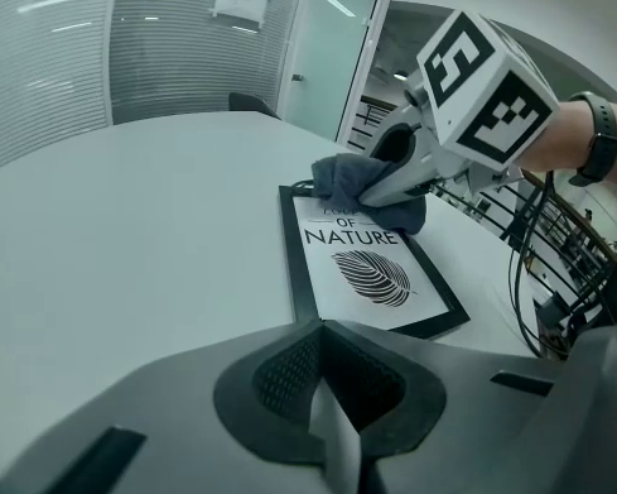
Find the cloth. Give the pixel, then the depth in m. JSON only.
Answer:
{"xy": [358, 180], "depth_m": 0.186}

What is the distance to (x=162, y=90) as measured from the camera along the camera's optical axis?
0.711 metres

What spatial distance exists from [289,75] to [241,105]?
2.724ft

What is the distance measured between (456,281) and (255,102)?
920 mm

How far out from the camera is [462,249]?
0.816 feet

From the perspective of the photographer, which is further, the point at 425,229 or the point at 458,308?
the point at 425,229

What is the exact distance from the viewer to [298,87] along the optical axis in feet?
6.807

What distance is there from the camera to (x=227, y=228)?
0.176 metres

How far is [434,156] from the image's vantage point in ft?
0.405

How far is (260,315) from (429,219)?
307 millimetres

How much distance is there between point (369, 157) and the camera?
188 mm

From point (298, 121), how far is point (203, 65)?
180.8cm

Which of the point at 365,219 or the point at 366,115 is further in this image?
the point at 366,115

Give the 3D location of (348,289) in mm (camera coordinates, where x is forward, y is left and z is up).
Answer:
(152, -32, -35)

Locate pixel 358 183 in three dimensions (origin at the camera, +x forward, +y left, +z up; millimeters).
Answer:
(189, -53, 66)

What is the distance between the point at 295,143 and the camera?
0.430 meters

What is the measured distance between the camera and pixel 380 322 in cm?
13.5

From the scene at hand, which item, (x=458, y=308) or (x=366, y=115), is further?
(x=366, y=115)
